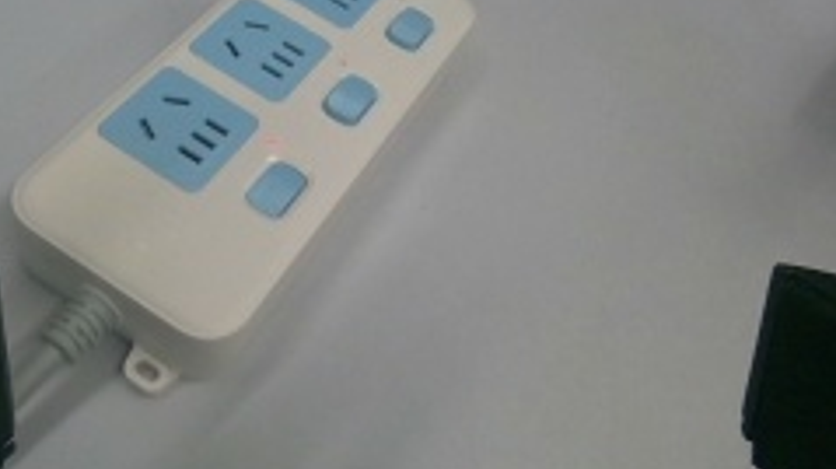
> Planning a pinch grasp: is the socket at (x=264, y=47) narrower than the 2cm finger gap? (Use "None" if it's out of view.)
Nope.
> Where in the image do you see any blue switch buttons, and how far from the camera (in centimetres)? (Use "None" if it's out of view.)
(x=348, y=99), 23cm
